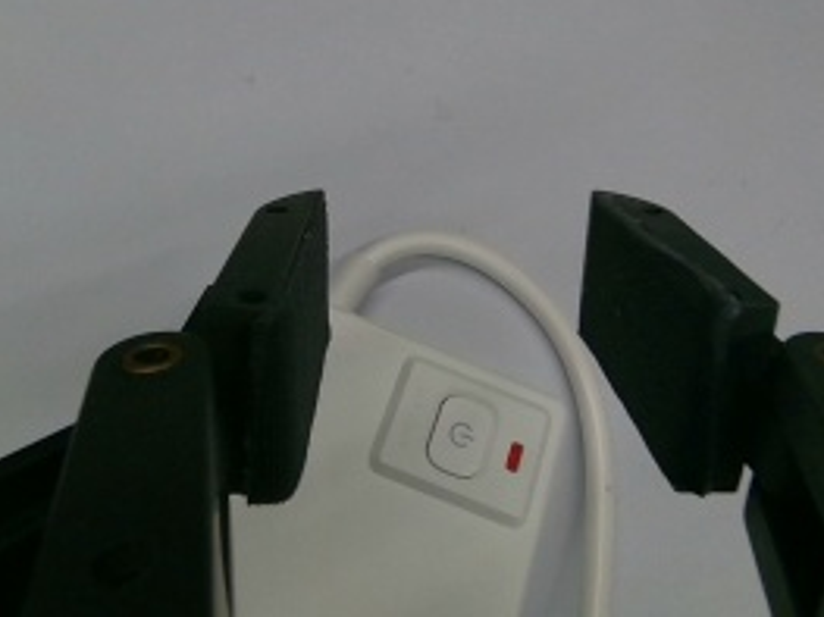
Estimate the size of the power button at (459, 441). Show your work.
Physical size ≈ 1.7 cm
Opposite edges: (450, 471), (473, 403)
Size in pixels = √((473 - 450)² + (471 - 403)²) = 72 px
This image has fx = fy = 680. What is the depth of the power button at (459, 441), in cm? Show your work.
Distance = focal length × physical size / size in pixels = 680 × 1.7 / 72 = 16.1 cm
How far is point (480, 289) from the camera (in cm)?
20.4
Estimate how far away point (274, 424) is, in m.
0.08
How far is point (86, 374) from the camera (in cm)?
17.6
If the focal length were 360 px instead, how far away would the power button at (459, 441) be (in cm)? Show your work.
Distance = focal length × physical size / size in pixels = 360 × 1.7 / 72 = 8.5 cm
